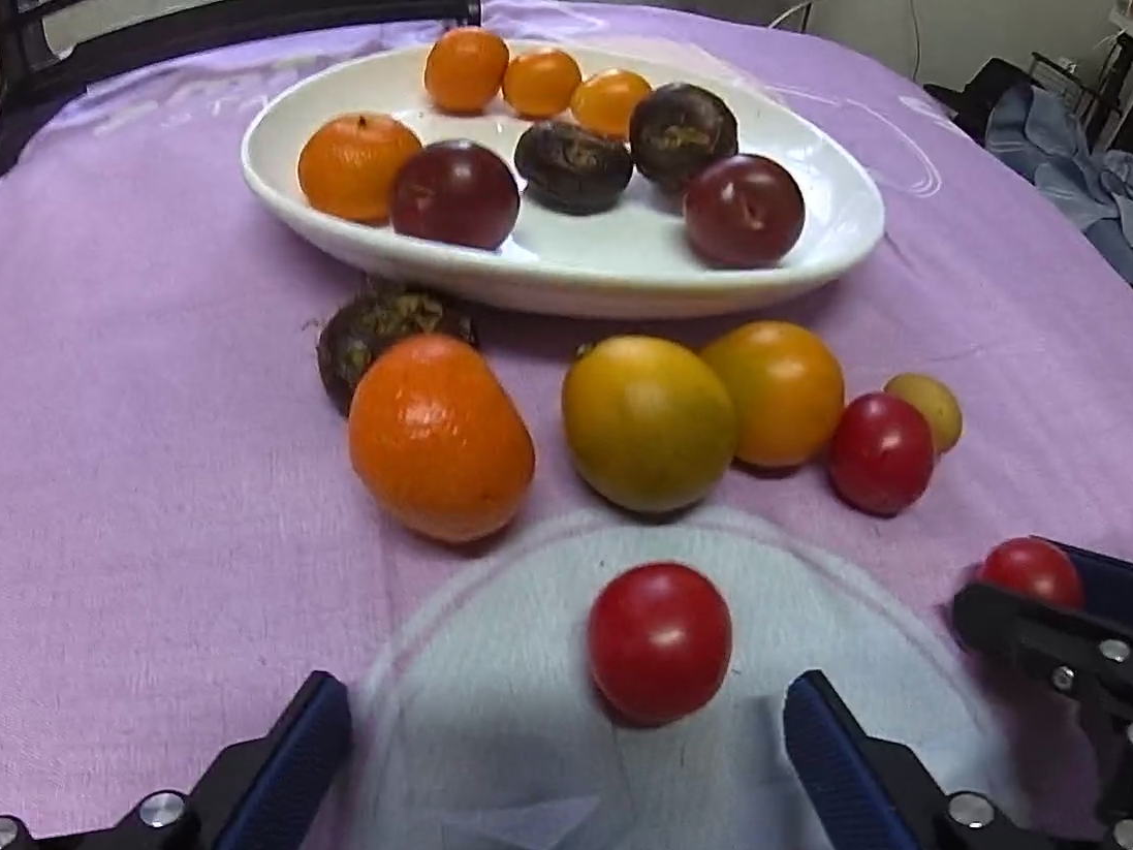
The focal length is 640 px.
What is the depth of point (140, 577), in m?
0.124
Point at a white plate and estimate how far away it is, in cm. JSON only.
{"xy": [623, 275], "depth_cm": 14.5}
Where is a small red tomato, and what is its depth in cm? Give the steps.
Pixel: (657, 629)
Endpoints: (659, 563), (659, 725)
Span in pixels = 725 - 563 = 162 px
True span ~ 3.0 cm
Distance from the camera = focal length * true span / span in pixels = 640 * 3.0 / 162 = 11.9 cm
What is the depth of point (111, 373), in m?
0.156
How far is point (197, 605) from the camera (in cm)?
12.3
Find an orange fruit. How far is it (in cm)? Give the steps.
Pixel: (439, 438)
Endpoints: (380, 356), (496, 530)
Span in pixels = sqrt((496 - 380)**2 + (530 - 356)**2) = 209 px
True span ~ 4.1 cm
Distance from the camera = focal length * true span / span in pixels = 640 * 4.1 / 209 = 12.6 cm
